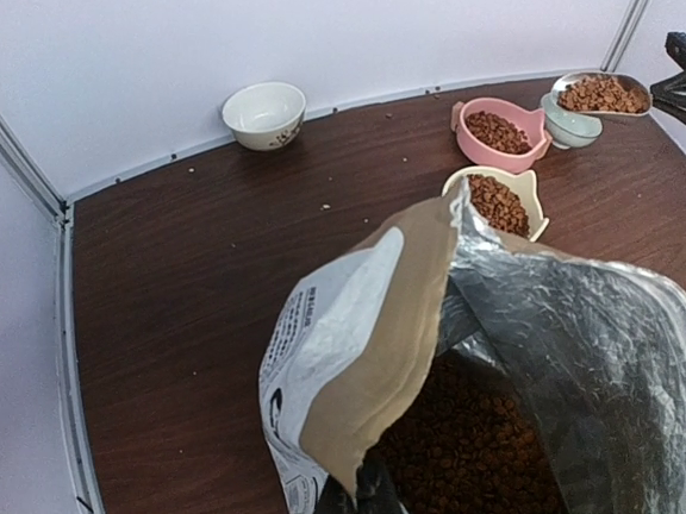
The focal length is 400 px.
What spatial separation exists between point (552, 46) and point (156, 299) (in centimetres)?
83.8

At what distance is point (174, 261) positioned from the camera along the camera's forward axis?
472mm

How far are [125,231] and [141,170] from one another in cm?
11.8

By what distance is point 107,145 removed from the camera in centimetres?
52.5

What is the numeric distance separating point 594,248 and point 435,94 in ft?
1.198

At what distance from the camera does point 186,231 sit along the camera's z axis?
1.626 ft

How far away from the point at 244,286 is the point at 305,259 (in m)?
0.078

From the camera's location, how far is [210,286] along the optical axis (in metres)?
0.454

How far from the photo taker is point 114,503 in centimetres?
31.9

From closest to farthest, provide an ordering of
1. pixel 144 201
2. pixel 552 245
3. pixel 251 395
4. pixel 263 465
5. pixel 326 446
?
pixel 326 446 → pixel 263 465 → pixel 251 395 → pixel 552 245 → pixel 144 201

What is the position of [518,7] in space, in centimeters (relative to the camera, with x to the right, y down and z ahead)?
(30.5, -44.5, 56.9)

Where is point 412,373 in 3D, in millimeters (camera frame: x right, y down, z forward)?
(17, 27, 91)

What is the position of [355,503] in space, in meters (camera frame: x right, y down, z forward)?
(0.002, 0.047, 0.067)

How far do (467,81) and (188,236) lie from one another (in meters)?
0.557

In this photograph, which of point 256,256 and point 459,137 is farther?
point 459,137

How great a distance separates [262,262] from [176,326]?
4.98 inches

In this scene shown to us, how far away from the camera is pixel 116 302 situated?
1.451 ft

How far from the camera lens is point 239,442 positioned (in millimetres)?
362

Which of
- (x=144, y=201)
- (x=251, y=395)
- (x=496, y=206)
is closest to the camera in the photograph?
(x=251, y=395)

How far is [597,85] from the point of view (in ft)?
1.115

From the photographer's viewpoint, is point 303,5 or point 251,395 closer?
point 251,395

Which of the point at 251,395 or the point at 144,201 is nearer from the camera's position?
the point at 251,395

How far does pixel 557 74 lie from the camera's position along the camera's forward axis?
0.714 metres
